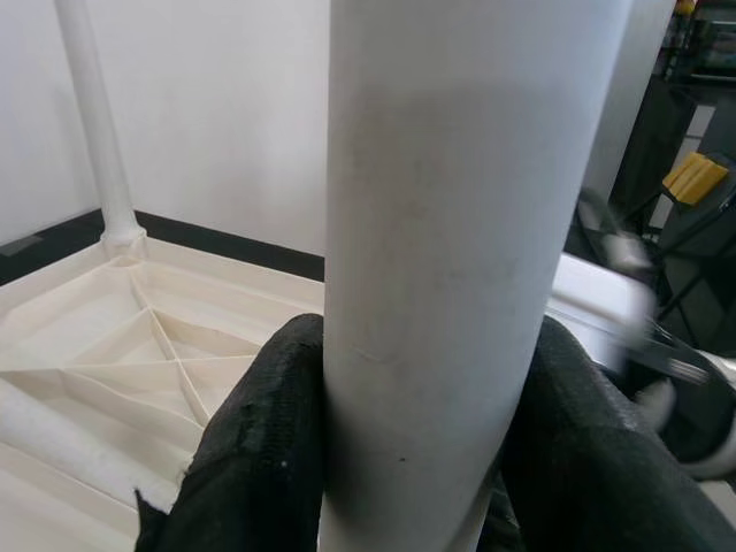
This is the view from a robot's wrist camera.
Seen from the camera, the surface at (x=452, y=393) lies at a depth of 61 mm.
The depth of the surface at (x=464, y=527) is 75 mm.
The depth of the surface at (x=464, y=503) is 72 mm.
